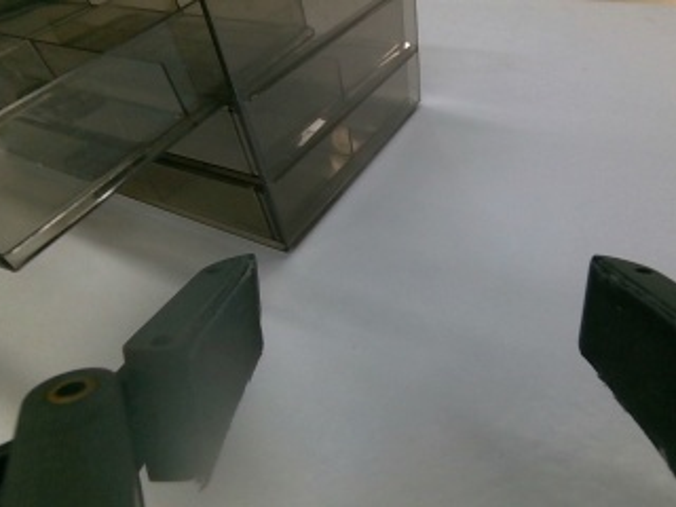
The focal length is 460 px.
[INFO] the spot at column 465, row 355 depth value (millimeters): 153
[INFO] range to the spot at column 305, row 349 (millimeters): 167
[INFO] estimated depth of the spot at column 404, row 28 (millimeters): 234
